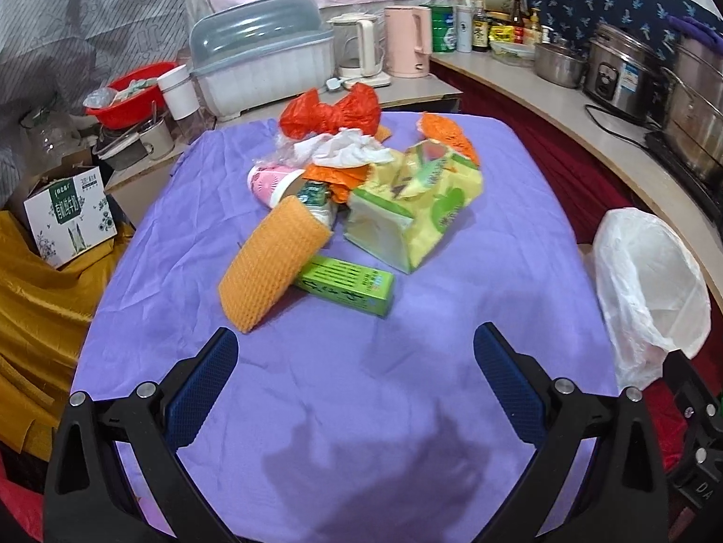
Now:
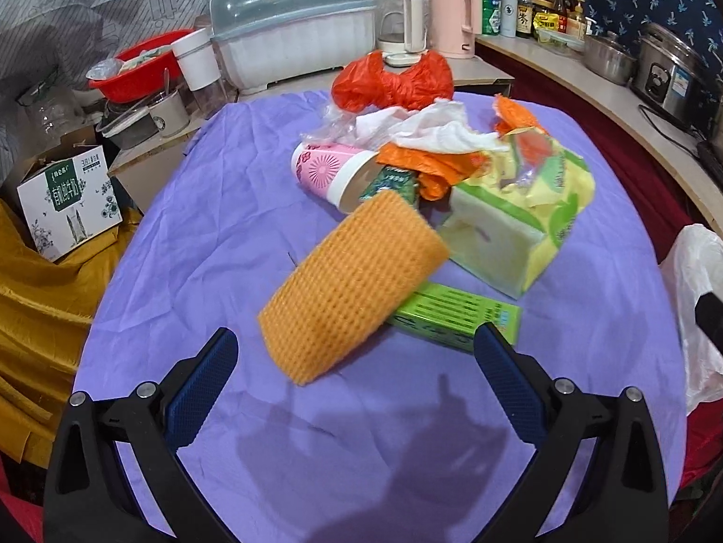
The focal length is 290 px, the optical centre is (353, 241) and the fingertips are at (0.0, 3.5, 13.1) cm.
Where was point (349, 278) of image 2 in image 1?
[267, 252]
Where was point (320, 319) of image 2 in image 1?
[251, 280]
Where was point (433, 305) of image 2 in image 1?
[327, 271]
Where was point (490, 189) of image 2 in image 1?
[370, 190]
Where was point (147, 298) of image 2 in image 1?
[141, 285]
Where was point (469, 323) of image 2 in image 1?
[351, 284]
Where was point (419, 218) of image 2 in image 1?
[311, 213]
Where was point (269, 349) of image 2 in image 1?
[223, 308]
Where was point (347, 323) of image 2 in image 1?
[267, 282]
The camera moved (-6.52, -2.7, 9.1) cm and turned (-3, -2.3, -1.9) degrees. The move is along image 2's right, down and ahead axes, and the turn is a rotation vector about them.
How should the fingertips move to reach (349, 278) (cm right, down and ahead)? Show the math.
Match in image 1: (267, 252)
Lens distortion: small
With the camera's turn undone = (267, 252) rotated by (3, 2.3, 1.9) degrees = (279, 234)
Parallax in x = 279 - 349 = -70 px
Pixels from centre = 279 - 353 = -74 px
Depth = (focal length * move right - pixels from centre * move ahead) / parallax = (290 * (-6.52) - (-74) * 9.1) / (-70) = (-1890.8 - (-673.4)) / (-70) = -1217.4 / (-70) = 17.4 cm
Right of the camera = (x - centre x) * depth / focal length = (349 - 353) * 17.4 / 290 = -0.2 cm
Down from the camera = (y - centre y) * depth / focal length = (278 - 241) * 17.4 / 290 = 2.2 cm
From the fingertips = (right, down, depth) - fingertips = (-0.2, 2.2, 17.4) - (0.0, 3.5, 13.1) = (-0.2, -1.3, 4.3) cm
Would the fingertips close on that exact spot? no
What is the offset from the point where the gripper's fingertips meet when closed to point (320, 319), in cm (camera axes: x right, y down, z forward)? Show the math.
Match in image 1: (251, 280)
Lens distortion: too large to triangulate
Depth by eye ~ 17.0 cm
Right of the camera = (x - centre x) * depth / focal length = (320 - 353) * 17.0 / 290 = -1.9 cm
Down from the camera = (y - centre y) * depth / focal length = (319 - 241) * 17.0 / 290 = 4.6 cm
From the fingertips = (right, down, depth) - fingertips = (-1.9, 4.6, 17.0) - (0.0, 3.5, 13.1) = (-1.9, 1.1, 3.9) cm
Would the fingertips close on that exact spot? no
